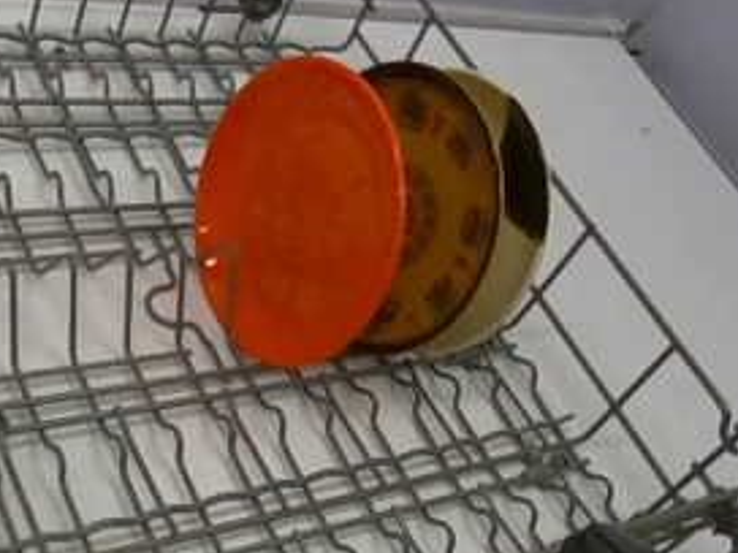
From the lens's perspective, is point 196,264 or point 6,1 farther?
point 6,1

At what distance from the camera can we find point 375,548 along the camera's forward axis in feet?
1.630

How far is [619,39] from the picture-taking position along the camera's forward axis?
1.029 meters

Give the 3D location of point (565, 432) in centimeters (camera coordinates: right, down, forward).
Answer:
(11.3, 9.0, 61.0)

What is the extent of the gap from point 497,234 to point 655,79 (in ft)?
1.910

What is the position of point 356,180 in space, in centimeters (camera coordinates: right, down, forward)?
(-0.6, -4.3, 49.8)

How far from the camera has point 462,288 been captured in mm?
531

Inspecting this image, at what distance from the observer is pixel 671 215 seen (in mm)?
826

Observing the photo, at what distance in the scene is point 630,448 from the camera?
625 millimetres

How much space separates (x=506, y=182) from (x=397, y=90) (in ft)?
0.274

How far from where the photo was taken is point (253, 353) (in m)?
0.538

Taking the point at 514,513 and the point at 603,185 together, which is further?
the point at 603,185

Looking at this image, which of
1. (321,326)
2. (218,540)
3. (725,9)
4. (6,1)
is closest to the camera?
(218,540)

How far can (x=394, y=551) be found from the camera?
0.500m

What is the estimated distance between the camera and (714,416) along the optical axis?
679 millimetres

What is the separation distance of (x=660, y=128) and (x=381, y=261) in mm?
501

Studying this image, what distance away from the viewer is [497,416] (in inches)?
23.44

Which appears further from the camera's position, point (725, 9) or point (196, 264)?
point (725, 9)

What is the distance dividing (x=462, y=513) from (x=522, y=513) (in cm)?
3.7

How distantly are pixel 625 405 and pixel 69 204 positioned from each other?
34.6 cm

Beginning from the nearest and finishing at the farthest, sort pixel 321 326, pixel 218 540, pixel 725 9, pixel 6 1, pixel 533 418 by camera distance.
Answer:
pixel 218 540 < pixel 321 326 < pixel 533 418 < pixel 6 1 < pixel 725 9

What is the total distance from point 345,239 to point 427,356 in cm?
12.5

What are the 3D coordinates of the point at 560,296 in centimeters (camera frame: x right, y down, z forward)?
(12.3, 1.5, 69.6)
